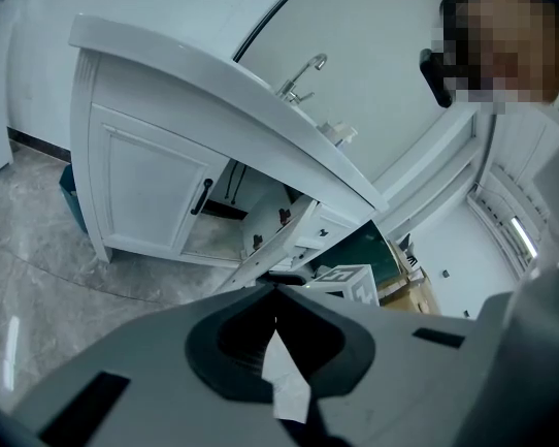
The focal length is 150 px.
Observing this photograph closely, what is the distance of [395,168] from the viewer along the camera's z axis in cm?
128.9

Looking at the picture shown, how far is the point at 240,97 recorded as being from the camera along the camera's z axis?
0.592ft

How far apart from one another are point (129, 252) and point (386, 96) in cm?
175.2

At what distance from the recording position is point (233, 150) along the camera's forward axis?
272 millimetres

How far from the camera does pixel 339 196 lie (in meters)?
0.467

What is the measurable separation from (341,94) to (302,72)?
0.417 metres

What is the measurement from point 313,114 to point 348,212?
650mm

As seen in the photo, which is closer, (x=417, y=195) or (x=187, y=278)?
(x=187, y=278)

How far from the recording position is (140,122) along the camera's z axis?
0.572 feet

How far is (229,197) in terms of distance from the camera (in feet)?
2.832

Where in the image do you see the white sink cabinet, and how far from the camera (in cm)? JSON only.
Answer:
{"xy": [144, 194], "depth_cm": 29.1}

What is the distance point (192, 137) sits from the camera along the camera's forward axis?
22.9 cm

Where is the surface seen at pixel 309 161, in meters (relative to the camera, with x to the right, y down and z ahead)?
(0.071, -0.141, 0.335)

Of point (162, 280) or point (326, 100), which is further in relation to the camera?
point (326, 100)

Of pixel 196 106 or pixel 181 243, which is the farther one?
pixel 181 243

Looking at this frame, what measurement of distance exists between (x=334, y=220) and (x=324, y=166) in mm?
255

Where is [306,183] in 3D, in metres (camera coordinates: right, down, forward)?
(0.071, -0.103, 0.390)

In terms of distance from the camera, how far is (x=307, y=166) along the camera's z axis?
34.7 cm
